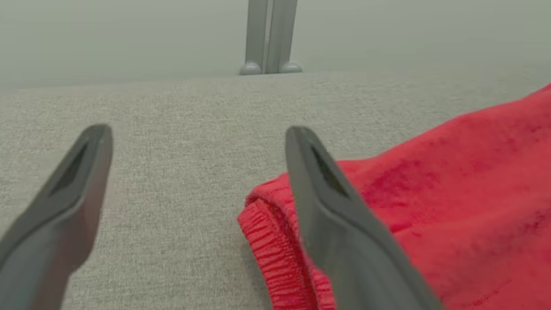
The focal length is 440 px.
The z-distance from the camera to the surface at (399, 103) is 391mm.
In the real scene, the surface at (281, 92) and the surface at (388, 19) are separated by 428mm, point to point.
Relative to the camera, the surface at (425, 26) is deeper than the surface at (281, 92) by 375mm.
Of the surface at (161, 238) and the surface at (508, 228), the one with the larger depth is the surface at (161, 238).
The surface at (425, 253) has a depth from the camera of 184mm.
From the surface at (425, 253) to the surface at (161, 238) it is 130mm.
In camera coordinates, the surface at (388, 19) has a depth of 745mm.
